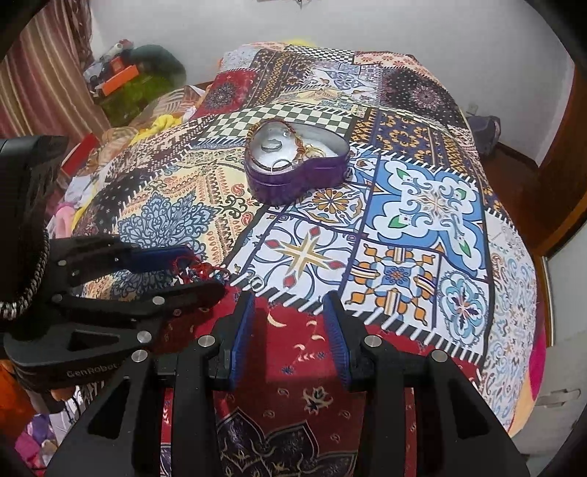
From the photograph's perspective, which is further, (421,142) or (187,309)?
(421,142)

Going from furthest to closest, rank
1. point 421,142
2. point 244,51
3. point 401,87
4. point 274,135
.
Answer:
1. point 244,51
2. point 401,87
3. point 421,142
4. point 274,135

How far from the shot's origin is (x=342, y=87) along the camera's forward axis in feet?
1.58

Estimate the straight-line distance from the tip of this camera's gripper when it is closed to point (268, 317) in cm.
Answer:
1.5

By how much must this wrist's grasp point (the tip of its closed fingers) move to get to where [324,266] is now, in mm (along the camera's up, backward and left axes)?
(21, -22, -25)

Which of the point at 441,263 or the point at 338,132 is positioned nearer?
the point at 441,263

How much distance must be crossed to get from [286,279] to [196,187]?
14.7cm

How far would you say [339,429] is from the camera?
75 mm

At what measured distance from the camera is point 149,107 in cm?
91.8

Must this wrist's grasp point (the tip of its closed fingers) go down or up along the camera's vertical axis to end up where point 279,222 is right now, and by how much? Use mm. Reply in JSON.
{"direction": "up", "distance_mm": 53}

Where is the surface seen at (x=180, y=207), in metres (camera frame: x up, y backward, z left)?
(0.037, -0.219, 0.111)

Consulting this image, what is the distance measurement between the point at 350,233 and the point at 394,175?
0.10m

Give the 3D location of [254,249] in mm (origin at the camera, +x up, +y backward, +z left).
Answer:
(-5, -167, 24)

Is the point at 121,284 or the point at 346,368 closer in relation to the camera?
the point at 346,368

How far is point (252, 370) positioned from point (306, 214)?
0.13 meters

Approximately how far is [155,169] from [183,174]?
0.176 feet

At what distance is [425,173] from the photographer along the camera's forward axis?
210mm

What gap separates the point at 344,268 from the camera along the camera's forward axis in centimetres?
14.8

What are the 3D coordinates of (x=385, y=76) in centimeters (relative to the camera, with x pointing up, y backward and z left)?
(50.1, -50.0, -30.1)

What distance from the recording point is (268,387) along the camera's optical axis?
9.5 cm

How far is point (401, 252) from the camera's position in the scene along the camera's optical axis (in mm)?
150

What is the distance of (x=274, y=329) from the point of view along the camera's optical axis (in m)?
0.12

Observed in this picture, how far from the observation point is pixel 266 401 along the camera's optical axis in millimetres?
89

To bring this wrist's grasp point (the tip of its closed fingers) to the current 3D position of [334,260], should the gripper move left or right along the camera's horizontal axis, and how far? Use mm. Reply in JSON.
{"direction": "right", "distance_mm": 32}

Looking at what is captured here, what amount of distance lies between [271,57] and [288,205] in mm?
630

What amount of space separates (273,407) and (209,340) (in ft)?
0.16

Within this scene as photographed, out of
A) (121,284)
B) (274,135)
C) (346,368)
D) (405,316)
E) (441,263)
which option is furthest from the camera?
(274,135)
